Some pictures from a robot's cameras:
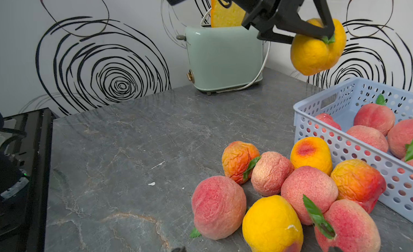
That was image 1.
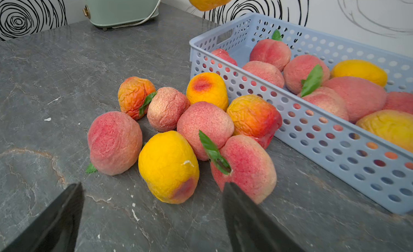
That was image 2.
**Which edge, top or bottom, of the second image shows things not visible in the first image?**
Bottom.

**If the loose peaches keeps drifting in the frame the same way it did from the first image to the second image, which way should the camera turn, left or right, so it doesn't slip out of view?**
Left.

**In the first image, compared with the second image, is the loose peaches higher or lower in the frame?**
Lower.

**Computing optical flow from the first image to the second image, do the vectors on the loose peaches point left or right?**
Left.

